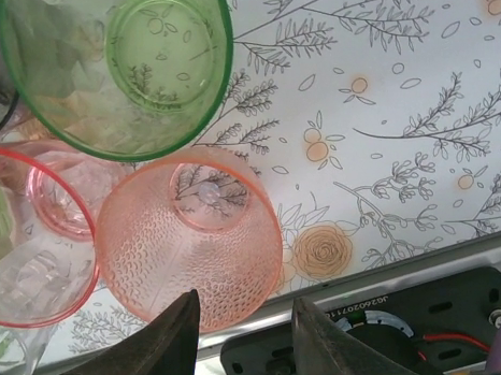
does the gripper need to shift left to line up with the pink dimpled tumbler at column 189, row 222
yes
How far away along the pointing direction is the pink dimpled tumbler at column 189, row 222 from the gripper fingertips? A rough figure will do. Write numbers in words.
ten centimetres
